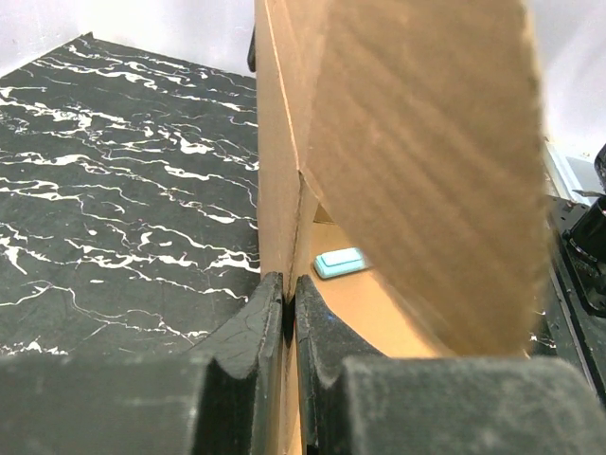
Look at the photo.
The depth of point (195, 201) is 43.4 centimetres.
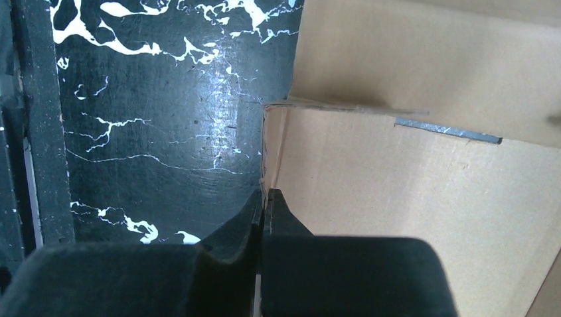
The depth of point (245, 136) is 16.4 centimetres.
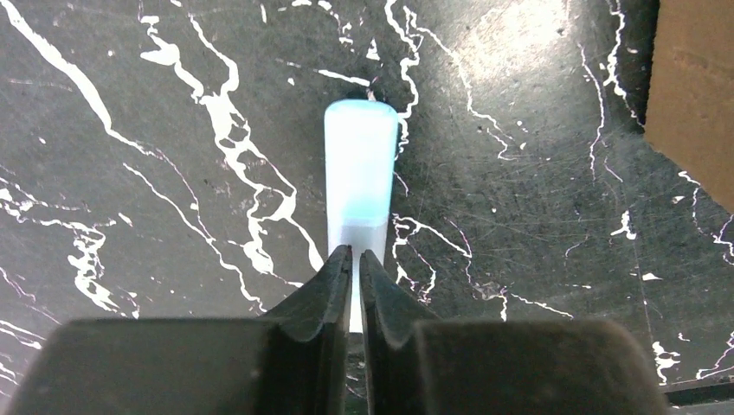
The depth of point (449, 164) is 14.2 centimetres.
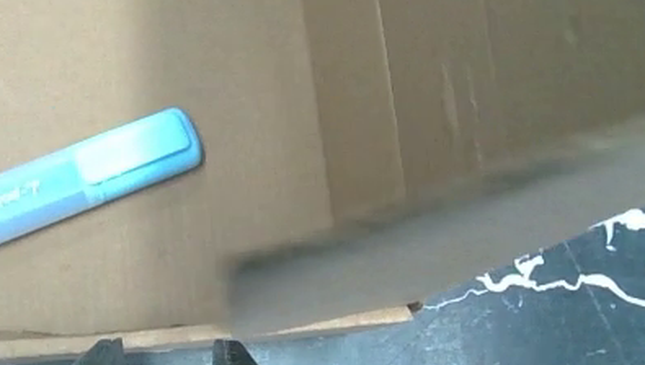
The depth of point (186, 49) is 28.2 centimetres.
